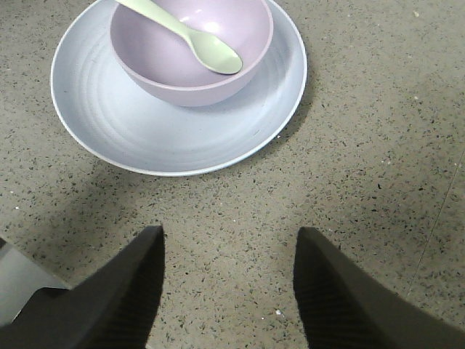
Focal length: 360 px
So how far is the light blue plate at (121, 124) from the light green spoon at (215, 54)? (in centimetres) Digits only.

10.8

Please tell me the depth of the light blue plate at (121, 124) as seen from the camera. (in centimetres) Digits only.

30.4

